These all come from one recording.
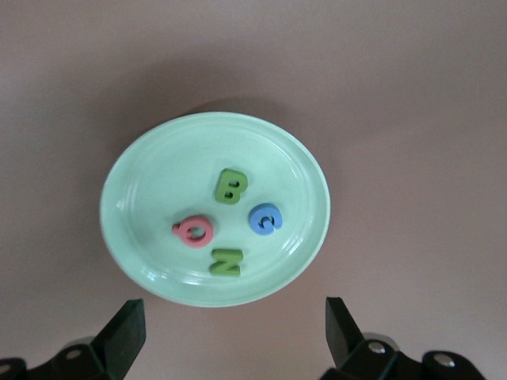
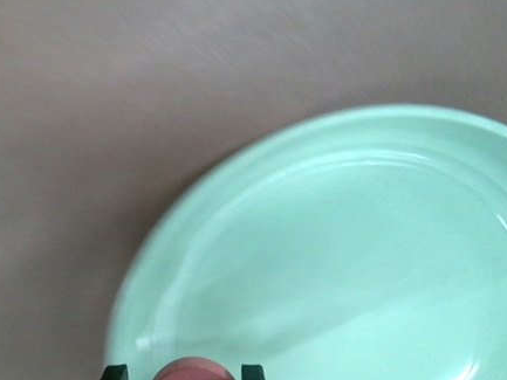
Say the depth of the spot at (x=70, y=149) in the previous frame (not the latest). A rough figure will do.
250 mm.

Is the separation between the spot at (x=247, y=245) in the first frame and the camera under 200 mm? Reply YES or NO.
NO.

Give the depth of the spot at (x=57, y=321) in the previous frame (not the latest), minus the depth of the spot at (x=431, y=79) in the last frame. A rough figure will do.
155 mm.

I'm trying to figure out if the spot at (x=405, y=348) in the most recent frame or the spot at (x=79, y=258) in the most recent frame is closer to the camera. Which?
The spot at (x=79, y=258) in the most recent frame.

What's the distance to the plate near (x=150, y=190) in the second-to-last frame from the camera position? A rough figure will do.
270 mm.

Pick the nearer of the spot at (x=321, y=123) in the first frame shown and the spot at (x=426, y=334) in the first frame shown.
The spot at (x=321, y=123) in the first frame shown.

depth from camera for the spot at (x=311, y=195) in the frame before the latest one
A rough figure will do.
282 mm.

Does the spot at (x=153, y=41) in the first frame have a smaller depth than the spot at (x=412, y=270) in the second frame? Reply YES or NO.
NO.

